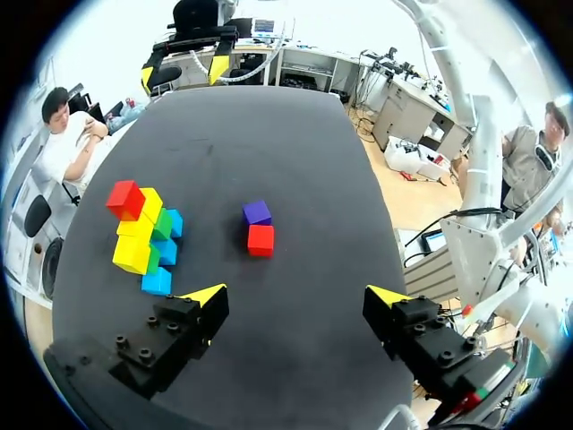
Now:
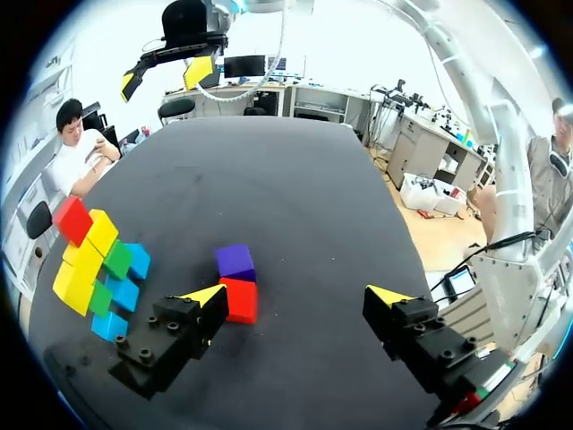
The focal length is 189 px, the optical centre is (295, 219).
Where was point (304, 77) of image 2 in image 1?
[293, 39]
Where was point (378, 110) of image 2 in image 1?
[367, 73]
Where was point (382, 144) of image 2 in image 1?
[369, 106]
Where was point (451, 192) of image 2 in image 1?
[435, 158]
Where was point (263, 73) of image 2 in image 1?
[250, 36]
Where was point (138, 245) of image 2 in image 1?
[175, 211]
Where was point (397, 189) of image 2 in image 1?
[382, 150]
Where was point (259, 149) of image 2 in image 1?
[257, 121]
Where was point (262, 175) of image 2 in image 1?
[264, 145]
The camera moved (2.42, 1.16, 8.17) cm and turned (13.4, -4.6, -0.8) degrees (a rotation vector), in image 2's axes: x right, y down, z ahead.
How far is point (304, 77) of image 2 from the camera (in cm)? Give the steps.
Same point in image 1: (293, 39)
Lens distortion: too large to triangulate
Depth by eye ≈ 214.0 cm
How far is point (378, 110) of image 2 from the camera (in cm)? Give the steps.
Same point in image 1: (367, 73)
Lens distortion: too large to triangulate
Depth by eye ≈ 205.1 cm
